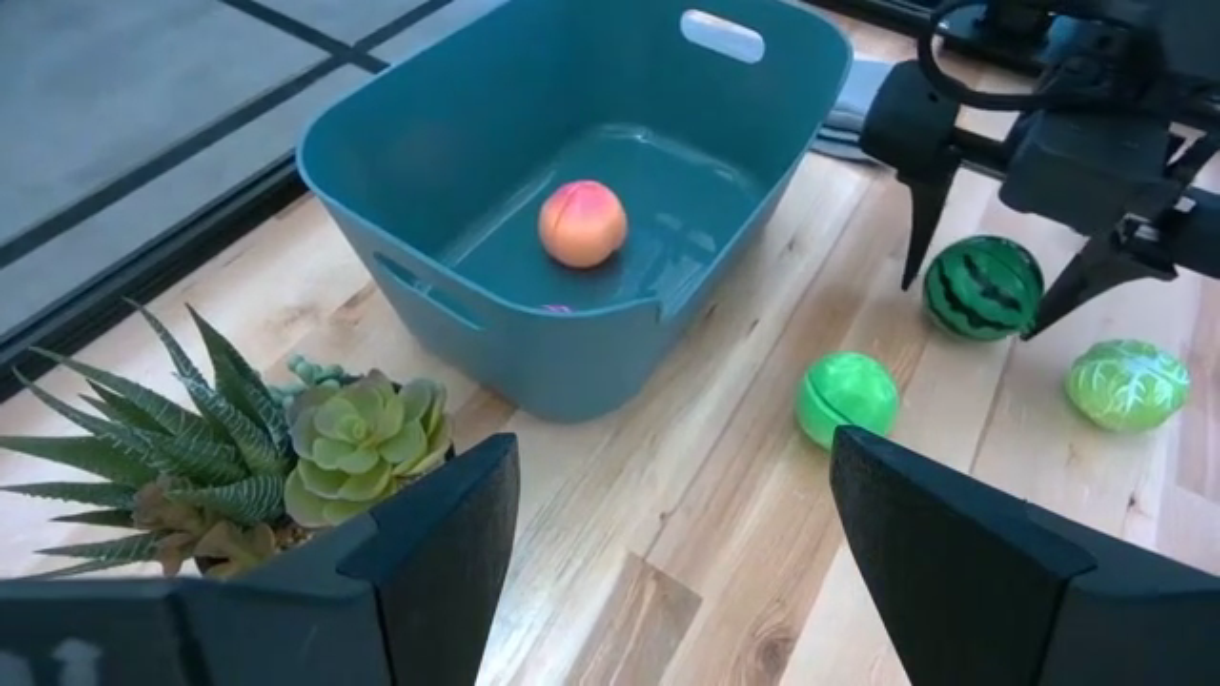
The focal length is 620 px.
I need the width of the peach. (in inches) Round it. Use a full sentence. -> The physical width of the peach comes out to 2 inches.
